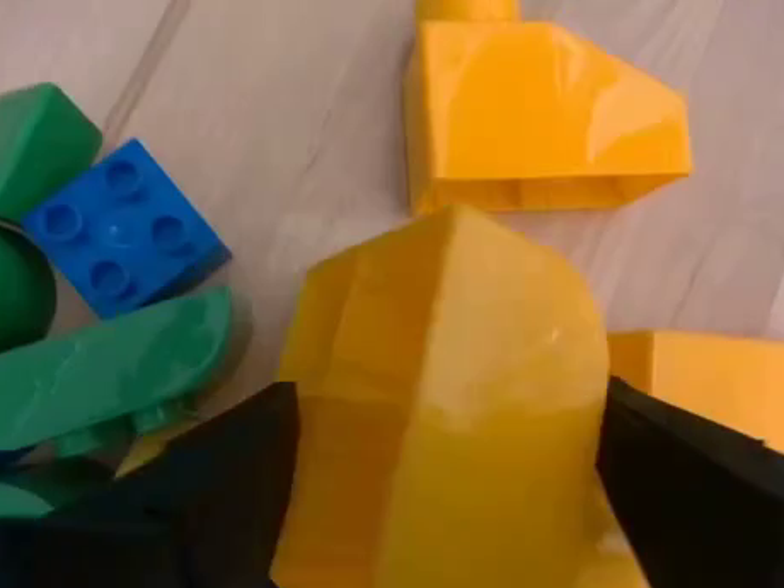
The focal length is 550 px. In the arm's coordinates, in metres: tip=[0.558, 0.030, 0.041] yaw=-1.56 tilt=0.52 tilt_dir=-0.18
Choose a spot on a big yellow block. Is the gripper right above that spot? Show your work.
Big yellow block: pixel (440, 392)
Going straight down, the gripper lands at: (441, 402)
Gap right in the picture ~ -0.006 m
Gap up in the picture ~ 0.002 m
Picture right, in the arm's axes = (cos(yaw), sin(yaw)) = (cos(-1.56), sin(-1.56)) = (0.011, -1.000)
Picture up, in the arm's axes = (-sin(yaw), cos(yaw)) = (1.000, 0.011)
Move = gap right * picture right + gap up * picture up = -0.006 * (0.011, -1.000) + 0.002 * (1.000, 0.011) = (0.002, 0.006) m
Target = tip + move = (0.558, 0.030) + (0.002, 0.006) = (0.560, 0.036) m
Length of the move = sqrt(0.002**2 + 0.006**2) = 0.006 m
Lined up (within 0.02 m)? 0.006 < 0.02, so yes
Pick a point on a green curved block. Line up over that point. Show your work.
Green curved block: pixel (67, 384)
Going straight down, the gripper lands at: (441, 402)
Gap right in the picture ~ -0.072 m
Gap up in the picture ~ 0.003 m
Picture right, in the arm's axes = (cos(yaw), sin(yaw)) = (cos(-1.56), sin(-1.56)) = (0.011, -1.000)
Picture up, in the arm's axes = (-sin(yaw), cos(yaw)) = (1.000, 0.011)
Move = gap right * picture right + gap up * picture up = -0.072 * (0.011, -1.000) + 0.003 * (1.000, 0.011) = (0.002, 0.072) m
Target = tip + move = (0.558, 0.030) + (0.002, 0.072) = (0.560, 0.102) m
Length of the move = sqrt(0.002**2 + 0.072**2) = 0.072 m
Lined up before moving (within 0.02 m)? 0.072 >= 0.02, so no
